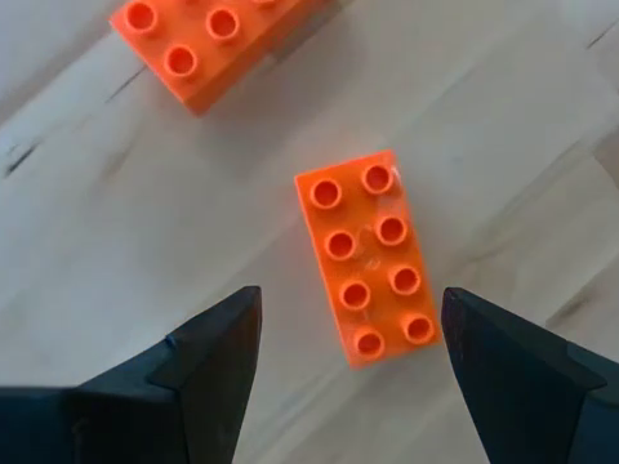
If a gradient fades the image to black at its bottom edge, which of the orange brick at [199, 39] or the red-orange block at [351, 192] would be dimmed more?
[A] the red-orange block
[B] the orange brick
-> [A] the red-orange block
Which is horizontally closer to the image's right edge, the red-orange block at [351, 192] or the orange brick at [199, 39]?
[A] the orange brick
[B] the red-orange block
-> [B] the red-orange block
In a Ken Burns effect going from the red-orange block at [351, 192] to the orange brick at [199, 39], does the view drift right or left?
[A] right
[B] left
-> [B] left
